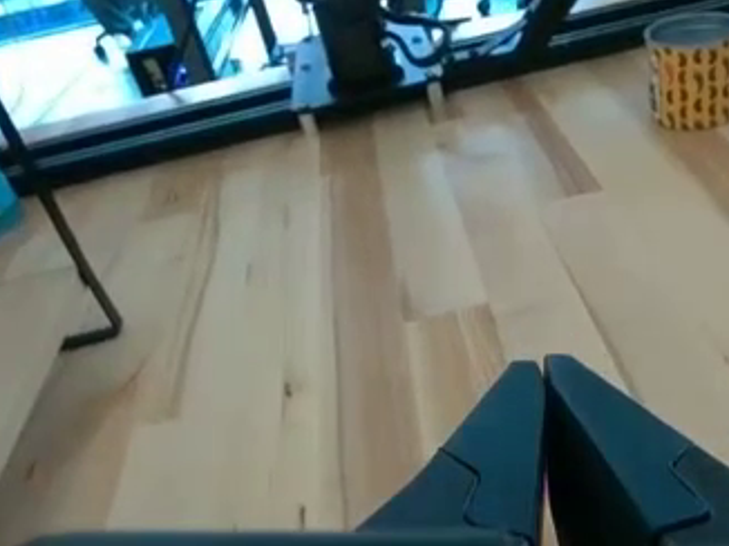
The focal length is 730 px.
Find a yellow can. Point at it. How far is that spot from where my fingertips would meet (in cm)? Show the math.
Where the fingertips would meet: pixel (537, 389), depth ≈ 11.0 cm
Yellow can: pixel (694, 41), depth ≈ 45.8 cm
Forward = object depth - fingertip depth = 45.8 - 11.0 = 34.8 cm
Right of the fingertips ≈ 13.2 cm
Down from the fingertips ≈ -15.9 cm
Total distance = sqrt(forward^2 + right^2 + down^2) = sqrt(34.8^2 + 13.2^2 + (-15.9)^2) = 40.5 cm
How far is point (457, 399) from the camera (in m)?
0.313
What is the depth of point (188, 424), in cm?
33.0
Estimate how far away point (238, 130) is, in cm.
59.4
